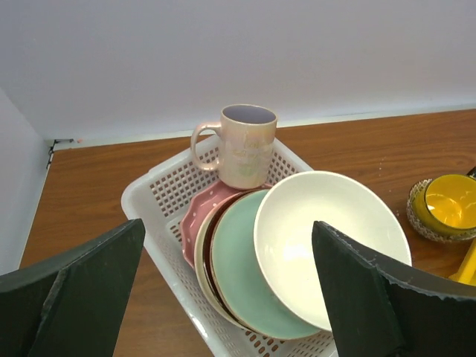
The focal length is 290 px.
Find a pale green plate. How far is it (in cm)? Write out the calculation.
Pixel: (251, 301)
Edges: (231, 206), (279, 338)
Size in the image = √((279 − 231)² + (338 − 206)²) = 140 px
Actual size ≈ 17.2 cm
Depth = focal length × actual size / size in the image = 290 × 17.2 / 140 = 35.6 cm
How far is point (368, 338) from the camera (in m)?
0.085
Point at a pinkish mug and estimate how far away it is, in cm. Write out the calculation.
Pixel: (245, 128)
Edges: (191, 137), (271, 151)
Size in the image = √((271 − 191)² + (151 − 137)²) = 81 px
Actual size ≈ 12.5 cm
Depth = focal length × actual size / size in the image = 290 × 12.5 / 81 = 44.8 cm
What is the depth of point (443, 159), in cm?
60.6
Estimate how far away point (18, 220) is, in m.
0.506
